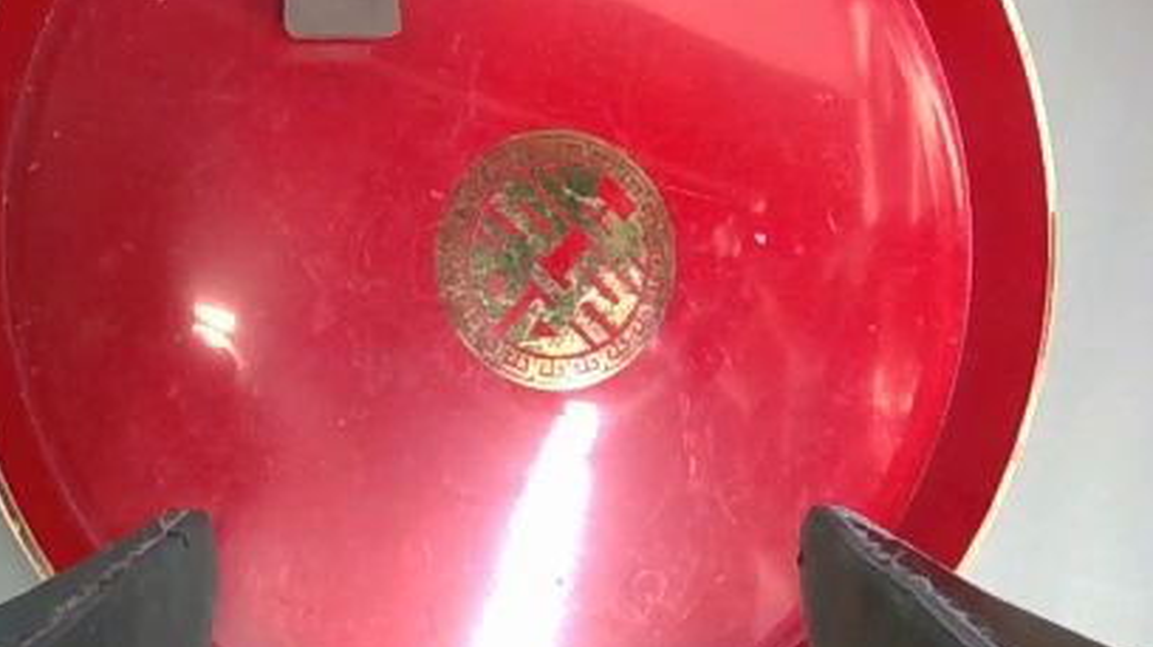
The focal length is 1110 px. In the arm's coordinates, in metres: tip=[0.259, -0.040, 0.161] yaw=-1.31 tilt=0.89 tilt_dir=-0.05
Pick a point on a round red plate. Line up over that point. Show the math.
Round red plate: at (504, 309)
Going straight down, the gripper lands at: (315, 449)
Error right in the image ≈ 0.050 m
Error up in the image ≈ 0.037 m
Image right, in the arm's axes = (cos(yaw), sin(yaw)) = (cos(-1.31), sin(-1.31)) = (0.258, -0.966)
Image up, in the arm's axes = (-sin(yaw), cos(yaw)) = (0.966, 0.258)
Move = error right × image right + error up × image up = 0.050 × (0.258, -0.966) + 0.037 × (0.966, 0.258) = (0.049, -0.039) m
Goal = tip + move = (0.259, -0.040) + (0.049, -0.039) = (0.308, -0.079) m
Length of the move = √(0.049² + (-0.039)²) = 0.063 m
Lined up before the move (within 0.02 m)? 0.063 ≥ 0.02, so no
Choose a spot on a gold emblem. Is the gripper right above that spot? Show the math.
Gold emblem: at (555, 258)
Going straight down, the gripper lands at: (315, 449)
Error right in the image ≈ 0.065 m
Error up in the image ≈ 0.051 m
Image right, in the arm's axes = (cos(yaw), sin(yaw)) = (cos(-1.31), sin(-1.31)) = (0.258, -0.966)
Image up, in the arm's axes = (-sin(yaw), cos(yaw)) = (0.966, 0.258)
Move = error right × image right + error up × image up = 0.065 × (0.258, -0.966) + 0.051 × (0.966, 0.258) = (0.066, -0.050) m
Goal = tip + move = (0.259, -0.040) + (0.066, -0.050) = (0.325, -0.090) m
Length of the move = √(0.066² + (-0.050)²) = 0.083 m
Lined up (within 0.02 m)? 0.083 ≥ 0.02, so no
